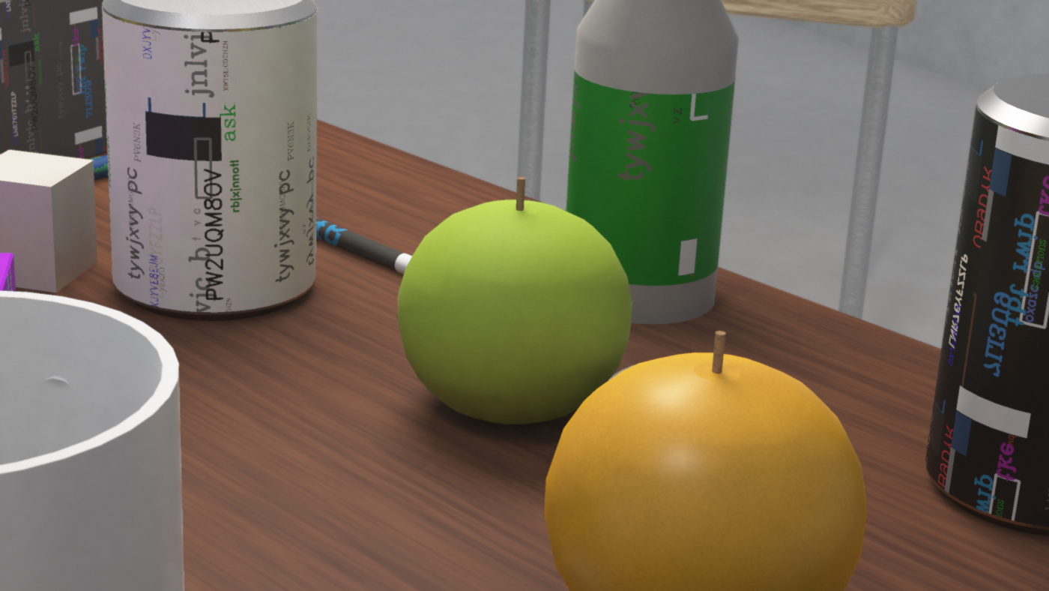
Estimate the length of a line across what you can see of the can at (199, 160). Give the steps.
True size ≈ 7.2 cm
Edges: (108, 160), (315, 160)
Size in pixels = 315 − 108 = 207 px
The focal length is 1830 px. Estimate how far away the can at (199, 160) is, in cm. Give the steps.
Depth = focal length × true size / size in pixels = 1830 × 7.2 / 207 = 63.7 cm
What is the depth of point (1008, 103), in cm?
50.2
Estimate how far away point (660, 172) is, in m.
0.642
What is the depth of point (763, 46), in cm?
367.2
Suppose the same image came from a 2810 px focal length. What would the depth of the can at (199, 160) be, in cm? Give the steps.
Depth = focal length × true size / size in pixels = 2810 × 7.2 / 207 = 97.7 cm
